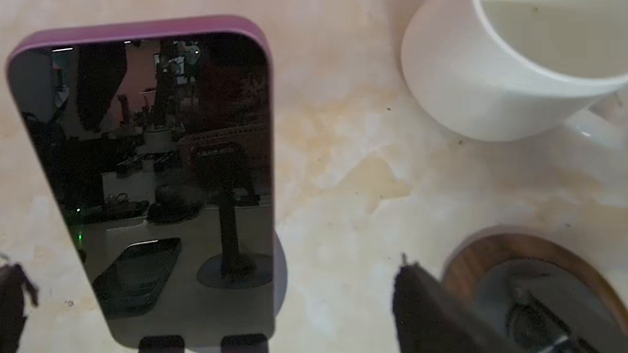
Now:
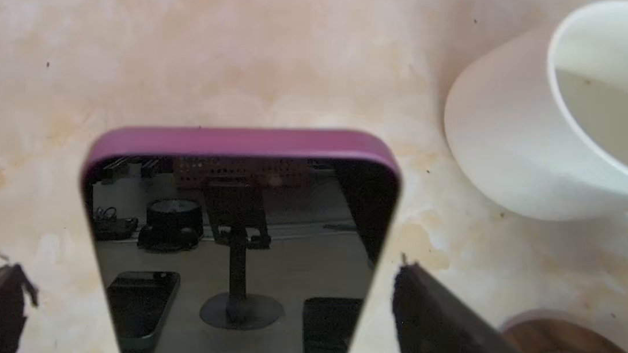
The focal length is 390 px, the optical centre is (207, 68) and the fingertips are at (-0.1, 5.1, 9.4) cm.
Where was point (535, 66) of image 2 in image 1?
out of view
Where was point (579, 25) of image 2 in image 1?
out of view
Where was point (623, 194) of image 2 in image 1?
[552, 98]
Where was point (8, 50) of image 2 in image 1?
out of view
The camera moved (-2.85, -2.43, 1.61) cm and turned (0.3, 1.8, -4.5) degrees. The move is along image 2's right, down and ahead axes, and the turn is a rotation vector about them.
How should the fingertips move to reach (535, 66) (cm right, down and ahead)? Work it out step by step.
Same point in image 1: out of view, so can't triangulate
Estimated depth ~ 17.4 cm
Right of the camera = (x - centre x) * depth / focal length = (535 - 207) * 17.4 / 390 = 14.6 cm
Down from the camera = (y - centre y) * depth / focal length = (66 - 68) * 17.4 / 390 = -0.1 cm
Offset = (right, down, depth) - fingertips = (14.6, -0.1, 17.4) - (-0.1, 5.1, 9.4) = (14.7, -5.2, 8.0) cm
Between the fingers? no
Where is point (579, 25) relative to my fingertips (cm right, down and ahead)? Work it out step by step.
Same point in image 1: out of view, so can't triangulate
Estimated depth ~ 18.1 cm
Right of the camera = (x - centre x) * depth / focal length = (579 - 207) * 18.1 / 390 = 17.3 cm
Down from the camera = (y - centre y) * depth / focal length = (25 - 68) * 18.1 / 390 = -2.0 cm
Offset = (right, down, depth) - fingertips = (17.3, -2.0, 18.1) - (-0.1, 5.1, 9.4) = (17.4, -7.1, 8.7) cm
Between the fingers? no
